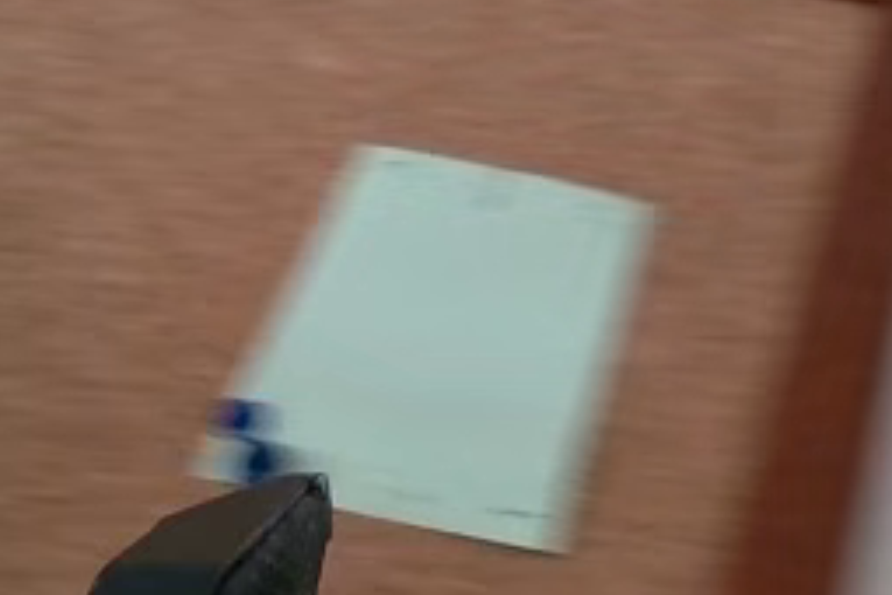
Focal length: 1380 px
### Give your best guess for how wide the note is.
Looks like 5.2 cm.

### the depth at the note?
It's about 21.1 cm away.

